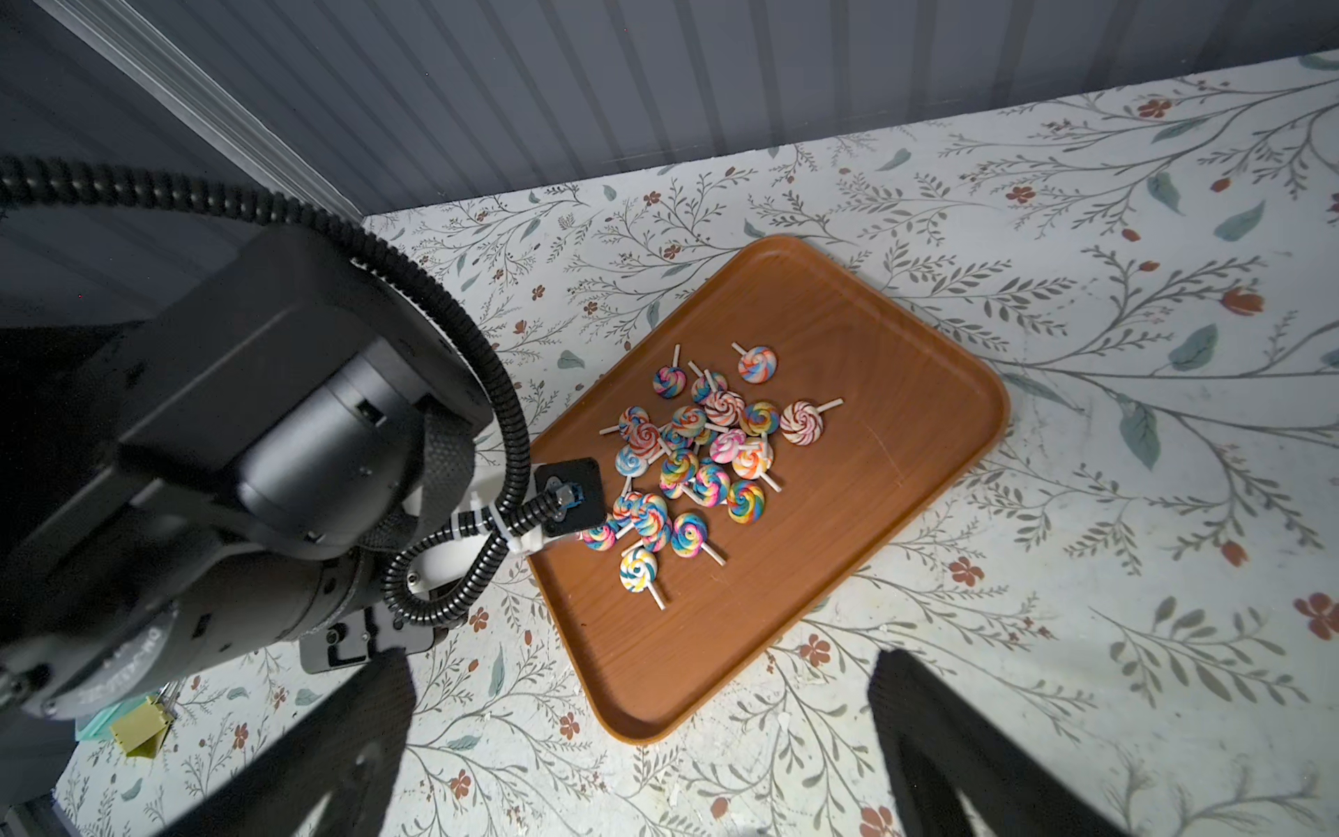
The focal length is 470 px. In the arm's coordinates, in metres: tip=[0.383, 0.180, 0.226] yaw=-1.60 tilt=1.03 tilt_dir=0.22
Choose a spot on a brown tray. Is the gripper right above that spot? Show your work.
Brown tray: at (923, 416)
Spot straight below the gripper: (788, 693)
Gap right in the image ≈ 0.100 m
Gap up in the image ≈ 0.138 m
Image right, in the arm's axes = (cos(yaw), sin(yaw)) = (cos(-1.60), sin(-1.60)) = (-0.029, -1.000)
Image up, in the arm's axes = (-sin(yaw), cos(yaw)) = (1.000, -0.029)
Move = gap right × image right + gap up × image up = 0.100 × (-0.029, -1.000) + 0.138 × (1.000, -0.029) = (0.135, -0.104) m
Goal = tip + move = (0.383, 0.180) + (0.135, -0.104) = (0.518, 0.076) m
Distance to move = √(0.135² + (-0.104)²) = 0.170 m
Lined up (within 0.02 m)? 0.170 ≥ 0.02, so no
